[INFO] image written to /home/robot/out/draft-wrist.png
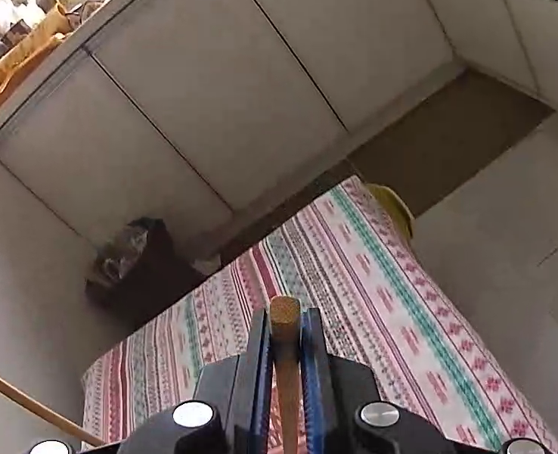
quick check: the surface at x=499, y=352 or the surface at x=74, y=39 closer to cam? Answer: Comparing the surface at x=499, y=352 and the surface at x=74, y=39, the smaller distance from the camera belongs to the surface at x=499, y=352.
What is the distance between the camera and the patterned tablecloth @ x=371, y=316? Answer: From the viewpoint of this photo, the patterned tablecloth @ x=371, y=316 is 53.9 cm away.
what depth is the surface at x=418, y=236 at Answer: The camera sees the surface at x=418, y=236 at a depth of 99.9 cm.
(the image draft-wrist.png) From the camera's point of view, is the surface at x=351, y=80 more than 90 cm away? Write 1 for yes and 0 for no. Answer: 1
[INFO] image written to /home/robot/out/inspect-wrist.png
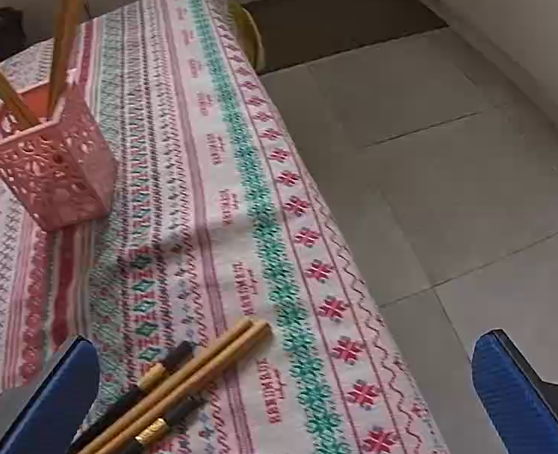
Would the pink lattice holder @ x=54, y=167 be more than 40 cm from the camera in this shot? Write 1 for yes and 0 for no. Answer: 0
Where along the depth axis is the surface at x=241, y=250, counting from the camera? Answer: The surface at x=241, y=250 sits 30.7 cm from the camera.
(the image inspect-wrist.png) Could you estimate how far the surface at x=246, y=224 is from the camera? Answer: The distance from the camera to the surface at x=246, y=224 is 31.7 cm.
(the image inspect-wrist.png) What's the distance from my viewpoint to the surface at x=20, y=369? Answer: The surface at x=20, y=369 lies at roughly 28.0 cm from the camera.
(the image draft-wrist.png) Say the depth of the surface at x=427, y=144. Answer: Judging by eye, the surface at x=427, y=144 is 117.9 cm from the camera.
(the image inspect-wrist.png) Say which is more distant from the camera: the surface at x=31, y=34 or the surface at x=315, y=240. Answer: When the surface at x=31, y=34 and the surface at x=315, y=240 are compared by camera distance, the farther is the surface at x=31, y=34.
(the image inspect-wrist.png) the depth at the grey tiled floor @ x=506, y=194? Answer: Relative to the camera, the grey tiled floor @ x=506, y=194 sits at a depth of 66.4 cm.
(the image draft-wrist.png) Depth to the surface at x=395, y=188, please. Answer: Seen from the camera, the surface at x=395, y=188 lies at a depth of 114.9 cm.
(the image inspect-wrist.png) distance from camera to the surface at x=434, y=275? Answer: Along the camera's viewing axis, the surface at x=434, y=275 is 61.2 cm out.
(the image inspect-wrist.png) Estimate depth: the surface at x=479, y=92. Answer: Along the camera's viewing axis, the surface at x=479, y=92 is 81.7 cm out.
